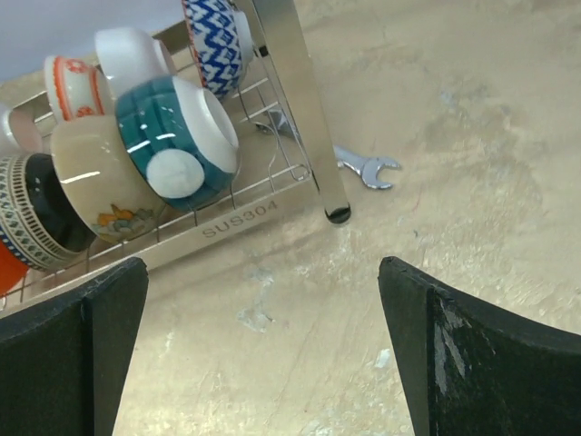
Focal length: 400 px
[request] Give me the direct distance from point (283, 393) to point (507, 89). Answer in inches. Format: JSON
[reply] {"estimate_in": 13.5}
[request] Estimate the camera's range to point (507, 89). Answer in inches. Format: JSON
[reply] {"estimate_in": 15.1}
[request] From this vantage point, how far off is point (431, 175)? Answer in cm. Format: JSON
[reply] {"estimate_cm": 36.2}
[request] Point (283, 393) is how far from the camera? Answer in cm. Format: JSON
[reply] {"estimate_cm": 30.9}
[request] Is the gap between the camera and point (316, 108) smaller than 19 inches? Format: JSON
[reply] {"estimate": true}
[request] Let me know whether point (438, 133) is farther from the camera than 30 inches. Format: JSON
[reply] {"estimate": false}
